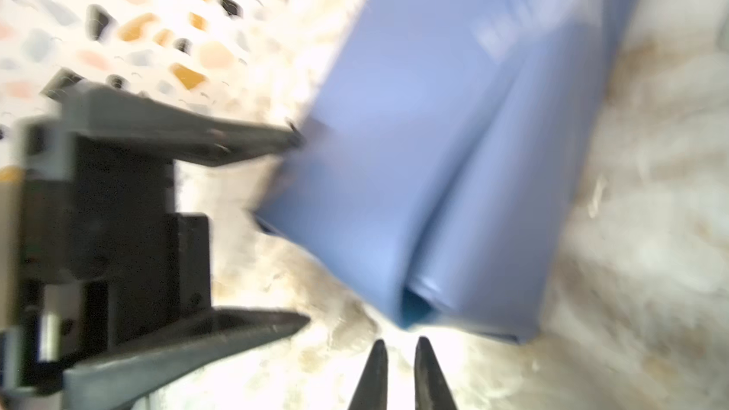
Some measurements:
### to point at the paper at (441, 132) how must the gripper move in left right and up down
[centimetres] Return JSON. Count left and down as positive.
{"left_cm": -1, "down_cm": -6}

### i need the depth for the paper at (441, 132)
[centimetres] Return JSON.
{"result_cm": 10}

